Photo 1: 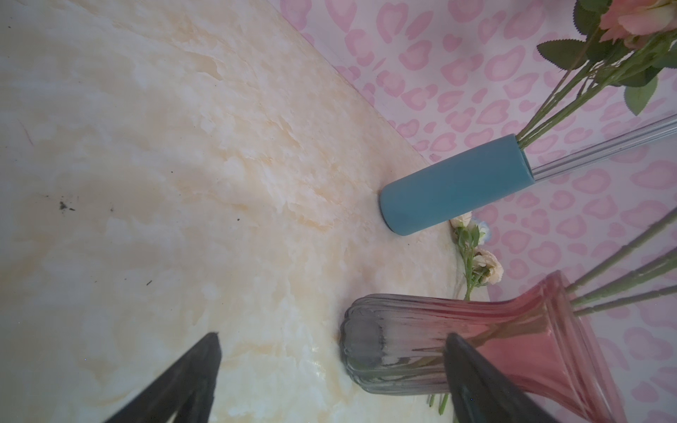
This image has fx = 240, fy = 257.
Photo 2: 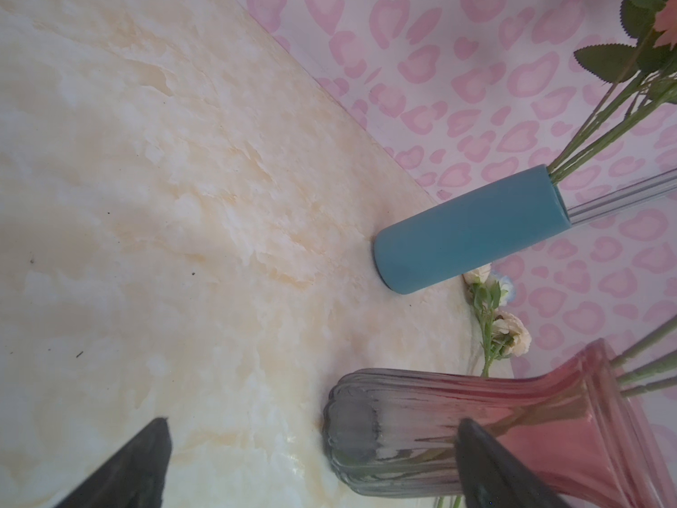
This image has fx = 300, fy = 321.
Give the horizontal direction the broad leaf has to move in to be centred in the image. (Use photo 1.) left
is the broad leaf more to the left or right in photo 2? right
